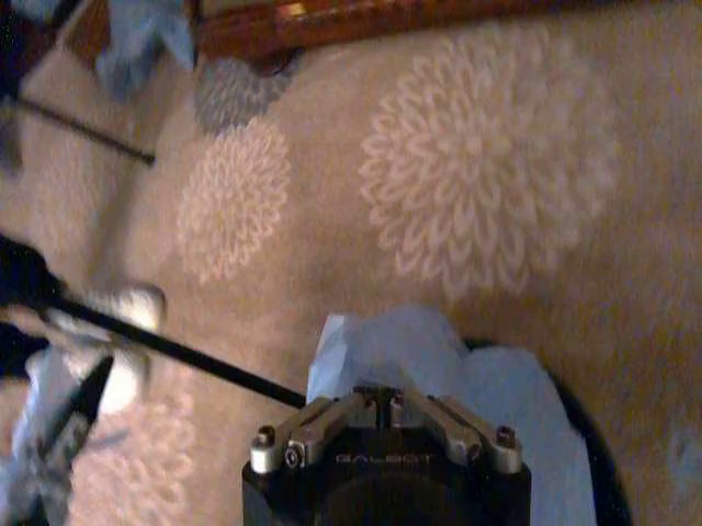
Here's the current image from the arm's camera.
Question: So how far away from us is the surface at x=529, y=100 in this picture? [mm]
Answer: About 641 mm.

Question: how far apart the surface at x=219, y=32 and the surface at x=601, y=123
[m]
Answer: About 0.792 m.

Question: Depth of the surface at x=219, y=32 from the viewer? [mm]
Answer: About 821 mm.

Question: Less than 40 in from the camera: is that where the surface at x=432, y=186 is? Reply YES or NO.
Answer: YES.

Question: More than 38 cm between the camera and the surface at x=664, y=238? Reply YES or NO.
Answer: YES.

